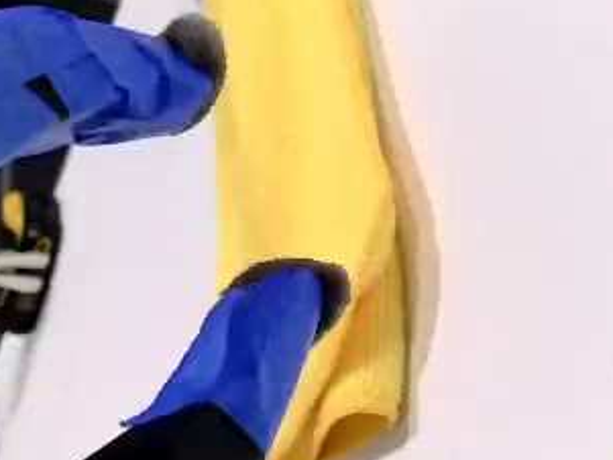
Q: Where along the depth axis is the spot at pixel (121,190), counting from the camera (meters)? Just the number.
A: 0.592
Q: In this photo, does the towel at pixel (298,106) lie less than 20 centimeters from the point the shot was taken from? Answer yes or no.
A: No.
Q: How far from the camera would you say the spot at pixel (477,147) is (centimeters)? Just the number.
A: 23.1
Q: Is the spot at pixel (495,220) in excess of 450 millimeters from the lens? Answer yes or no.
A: No.
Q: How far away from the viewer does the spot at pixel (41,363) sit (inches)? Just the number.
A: 27.5
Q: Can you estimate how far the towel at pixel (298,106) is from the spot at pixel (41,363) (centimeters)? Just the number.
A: 45.9
